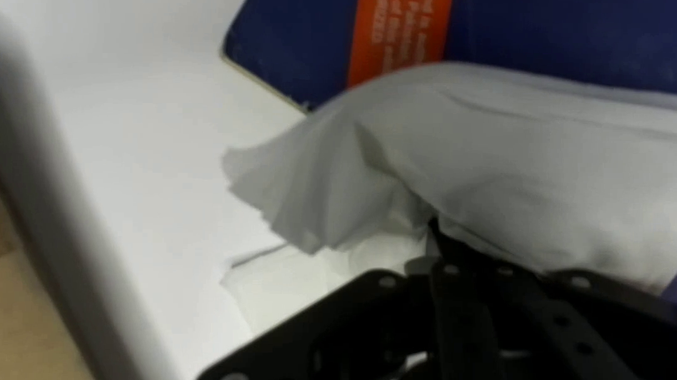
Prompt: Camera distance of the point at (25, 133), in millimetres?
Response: Its depth is about 182 millimetres.

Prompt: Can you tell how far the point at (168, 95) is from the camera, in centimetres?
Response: I'd estimate 17.3 centimetres.

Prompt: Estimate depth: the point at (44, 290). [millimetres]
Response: 160 millimetres from the camera.

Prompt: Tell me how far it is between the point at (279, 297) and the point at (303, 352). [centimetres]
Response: Roughly 9.5 centimetres.

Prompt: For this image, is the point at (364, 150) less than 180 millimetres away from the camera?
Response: yep

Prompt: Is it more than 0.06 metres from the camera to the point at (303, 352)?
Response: yep

